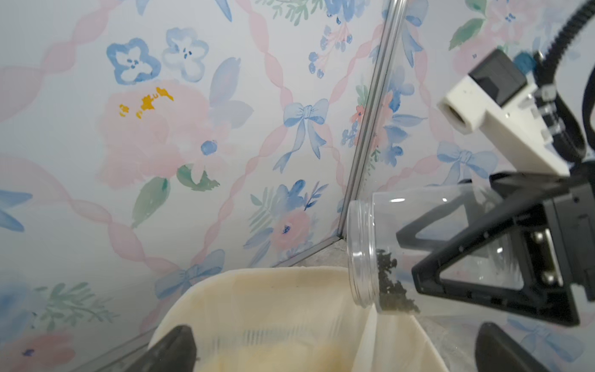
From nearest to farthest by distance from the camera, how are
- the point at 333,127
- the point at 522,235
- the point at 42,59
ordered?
the point at 522,235
the point at 42,59
the point at 333,127

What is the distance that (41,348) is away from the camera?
49.6 cm

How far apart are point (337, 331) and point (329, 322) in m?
0.017

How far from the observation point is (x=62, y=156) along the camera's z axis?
1.364 ft

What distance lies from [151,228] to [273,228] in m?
0.285

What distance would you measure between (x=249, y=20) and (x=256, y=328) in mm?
447

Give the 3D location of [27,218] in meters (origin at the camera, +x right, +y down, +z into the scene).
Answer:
(-0.341, 0.037, 0.420)

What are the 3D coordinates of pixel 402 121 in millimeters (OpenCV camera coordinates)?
(293, -166, 754)

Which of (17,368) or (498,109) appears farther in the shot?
(17,368)

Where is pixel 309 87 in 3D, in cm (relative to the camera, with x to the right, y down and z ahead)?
(3.0, -20.8, 64.0)

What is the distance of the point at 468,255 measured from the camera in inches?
6.07

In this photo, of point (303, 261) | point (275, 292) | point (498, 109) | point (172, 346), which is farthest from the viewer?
point (303, 261)

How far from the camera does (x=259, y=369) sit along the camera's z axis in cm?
37.7

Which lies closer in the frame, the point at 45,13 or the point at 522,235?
the point at 522,235

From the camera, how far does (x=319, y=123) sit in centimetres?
70.3

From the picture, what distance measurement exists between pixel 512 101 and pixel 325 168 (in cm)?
62.4

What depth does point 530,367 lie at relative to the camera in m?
0.068

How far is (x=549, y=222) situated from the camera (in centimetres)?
12.9

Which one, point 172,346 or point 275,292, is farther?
point 275,292

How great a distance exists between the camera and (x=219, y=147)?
1.833 ft

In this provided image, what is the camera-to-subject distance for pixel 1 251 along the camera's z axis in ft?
1.369

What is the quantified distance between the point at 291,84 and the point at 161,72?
0.813 ft

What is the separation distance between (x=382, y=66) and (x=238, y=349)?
691mm
